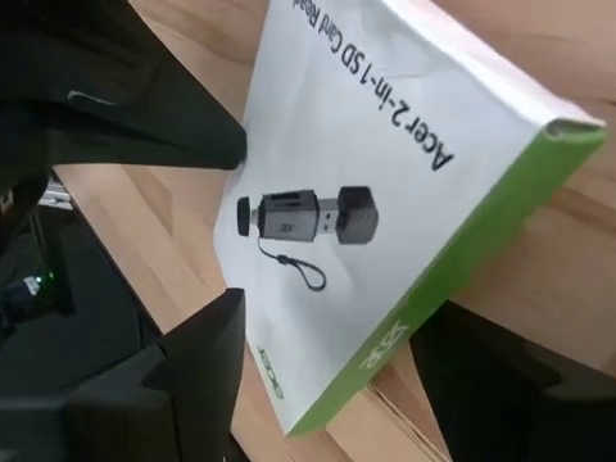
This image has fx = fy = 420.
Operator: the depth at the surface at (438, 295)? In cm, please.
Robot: ~8.4 centimeters
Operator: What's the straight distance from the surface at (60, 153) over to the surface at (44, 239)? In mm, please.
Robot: ~527 millimeters
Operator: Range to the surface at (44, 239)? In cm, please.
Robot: ~56.6 centimeters
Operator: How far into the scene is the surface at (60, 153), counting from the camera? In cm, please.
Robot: ~12.9 centimeters
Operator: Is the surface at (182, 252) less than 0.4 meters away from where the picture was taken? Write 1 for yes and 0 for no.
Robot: 1
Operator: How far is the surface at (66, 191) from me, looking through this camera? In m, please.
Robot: ~0.455 meters
